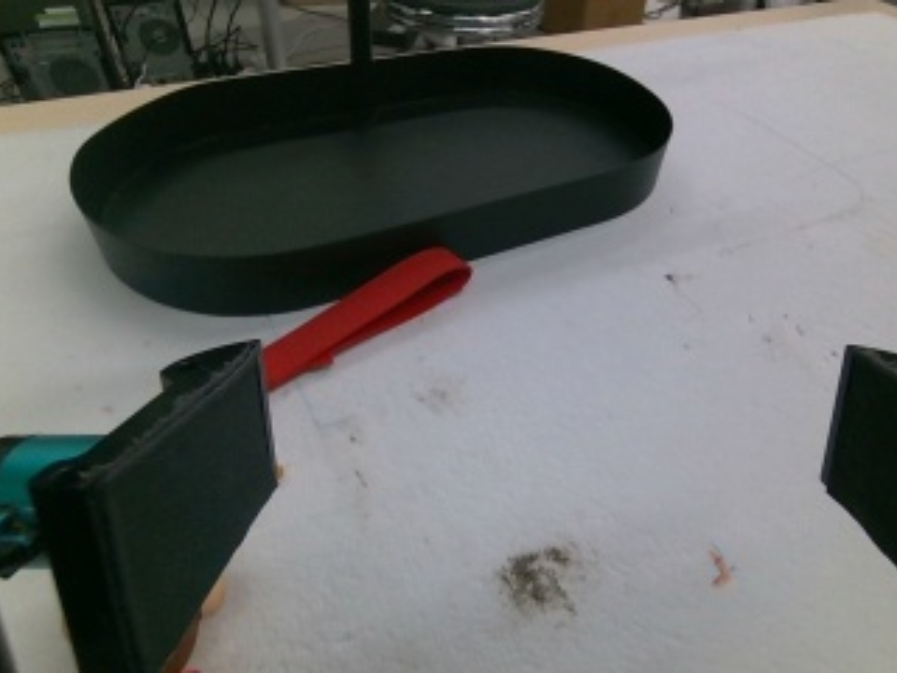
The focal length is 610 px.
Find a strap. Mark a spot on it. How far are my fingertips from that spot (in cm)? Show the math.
Where the fingertips would meet: at (540, 377), depth ≈ 11.4 cm
Strap: at (427, 276), depth ≈ 24.7 cm
Ahead = object depth − fingertip depth = 24.7 − 11.4 = 13.3 cm
Right of the fingertips ≈ -3.4 cm
Down from the fingertips ≈ -3.2 cm
Straight-line distance = √(ahead² + right² + down²) = √(13.3² + (-3.4)² + (-3.2)²) = 14.1 cm
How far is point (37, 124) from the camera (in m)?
0.372
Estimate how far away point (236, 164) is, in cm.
32.1
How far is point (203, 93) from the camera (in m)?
0.315
